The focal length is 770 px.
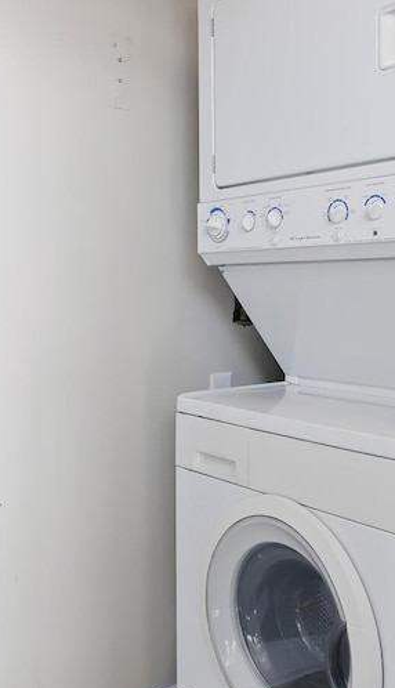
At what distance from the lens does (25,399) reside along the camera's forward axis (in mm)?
1772

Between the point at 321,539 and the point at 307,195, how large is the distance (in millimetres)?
657

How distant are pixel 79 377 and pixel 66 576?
0.48m

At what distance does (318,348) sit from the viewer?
5.79 feet

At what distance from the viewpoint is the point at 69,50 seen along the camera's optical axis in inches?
71.9

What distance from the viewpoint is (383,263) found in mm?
1437

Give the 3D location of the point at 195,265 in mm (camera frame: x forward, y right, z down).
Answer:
(2077, -3, -206)

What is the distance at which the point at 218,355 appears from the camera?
214cm

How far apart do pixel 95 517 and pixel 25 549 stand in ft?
0.64

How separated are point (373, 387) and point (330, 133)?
55 cm

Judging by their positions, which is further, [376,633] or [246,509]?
[246,509]

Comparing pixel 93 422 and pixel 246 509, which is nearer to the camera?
pixel 246 509

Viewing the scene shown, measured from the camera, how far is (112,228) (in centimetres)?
191

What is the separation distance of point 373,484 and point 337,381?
20.4 inches

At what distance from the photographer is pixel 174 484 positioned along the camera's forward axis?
6.66ft

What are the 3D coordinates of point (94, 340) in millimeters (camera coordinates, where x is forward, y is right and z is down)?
(1885, -247, -6)

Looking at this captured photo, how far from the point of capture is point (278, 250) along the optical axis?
63.4 inches

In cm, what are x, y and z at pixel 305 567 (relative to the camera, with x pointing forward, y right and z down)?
(149, 21, 44)

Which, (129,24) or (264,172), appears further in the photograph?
(129,24)

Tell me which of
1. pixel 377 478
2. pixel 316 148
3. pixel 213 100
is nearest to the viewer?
pixel 377 478

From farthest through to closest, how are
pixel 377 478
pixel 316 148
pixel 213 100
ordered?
pixel 213 100, pixel 316 148, pixel 377 478

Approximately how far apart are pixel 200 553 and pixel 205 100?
1.02 m

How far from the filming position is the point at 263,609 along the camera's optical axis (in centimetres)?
162
